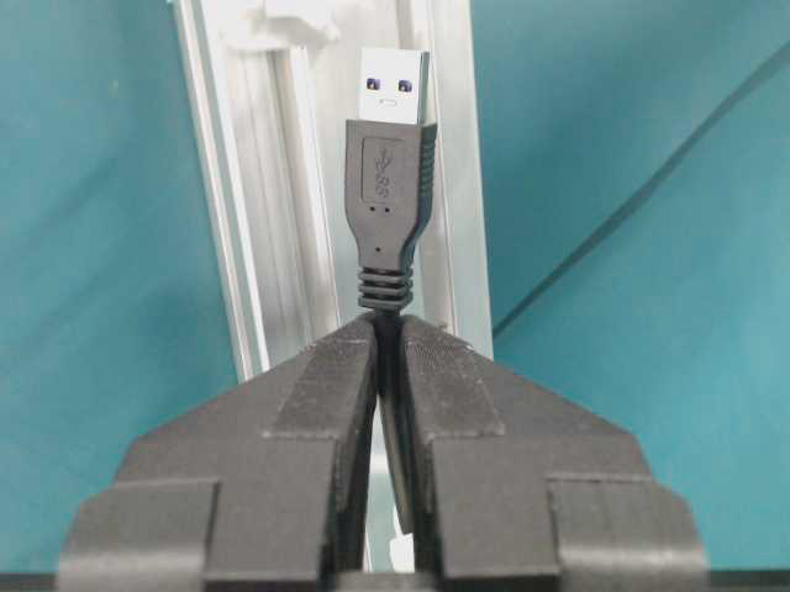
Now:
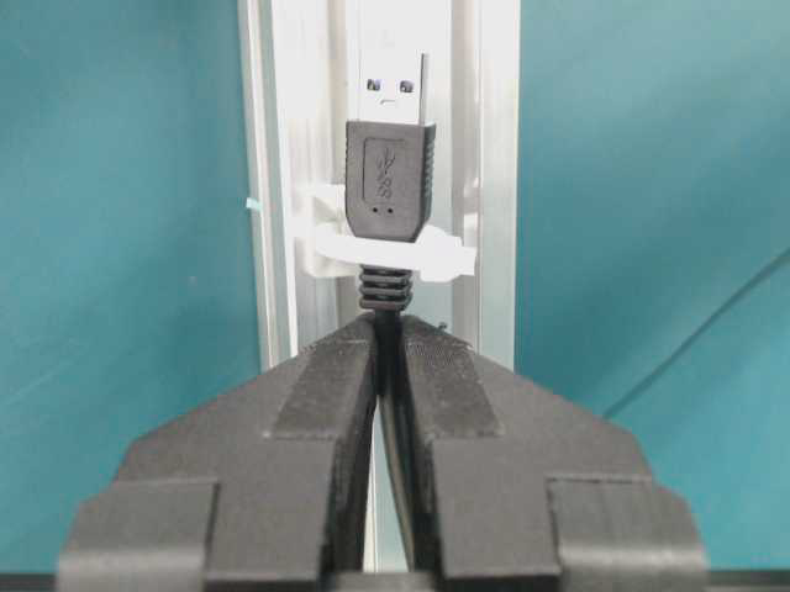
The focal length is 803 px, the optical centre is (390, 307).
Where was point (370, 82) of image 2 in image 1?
moved
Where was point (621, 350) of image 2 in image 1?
[603, 166]
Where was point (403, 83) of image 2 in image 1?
moved
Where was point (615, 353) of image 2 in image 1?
[596, 169]
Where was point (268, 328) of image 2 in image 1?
[203, 133]
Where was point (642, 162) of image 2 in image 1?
out of view
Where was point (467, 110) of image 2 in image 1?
out of view
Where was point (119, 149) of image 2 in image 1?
out of view
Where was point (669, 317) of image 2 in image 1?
[653, 128]
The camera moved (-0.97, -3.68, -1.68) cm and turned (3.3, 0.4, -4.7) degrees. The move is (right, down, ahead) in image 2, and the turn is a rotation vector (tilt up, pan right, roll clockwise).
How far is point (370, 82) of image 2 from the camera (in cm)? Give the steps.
Match in image 1: it moved, so can't triangulate
Estimated depth ≈ 14.5 cm
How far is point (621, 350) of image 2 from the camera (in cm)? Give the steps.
Match in image 1: (603, 166)
Lens distortion: small
Corrected for the turn = (603, 166) rotated by (-3.3, -0.4, 4.7) degrees = (604, 231)
Shift in y = 231 - 350 = -119 px
Pixels from centre = 231 - 307 = -76 px
Depth = (focal length · move down - pixels from centre · move ahead) / shift = (803 · (-3.68) - (-76) · (-1.68)) / (-119) = (-2955.04 - 127.68) / (-119) = -3082.72 / (-119) = 25.9 cm
